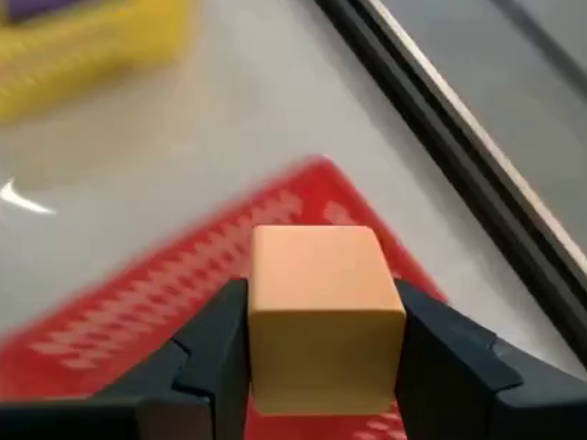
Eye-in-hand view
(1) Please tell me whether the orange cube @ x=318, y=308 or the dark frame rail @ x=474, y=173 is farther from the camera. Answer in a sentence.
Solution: The dark frame rail lies farther out.
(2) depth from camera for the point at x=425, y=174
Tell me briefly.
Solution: Estimated at 10.2 inches.
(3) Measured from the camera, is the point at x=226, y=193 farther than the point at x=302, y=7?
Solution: no
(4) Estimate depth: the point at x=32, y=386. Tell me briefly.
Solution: Somewhere near 6.2 inches.
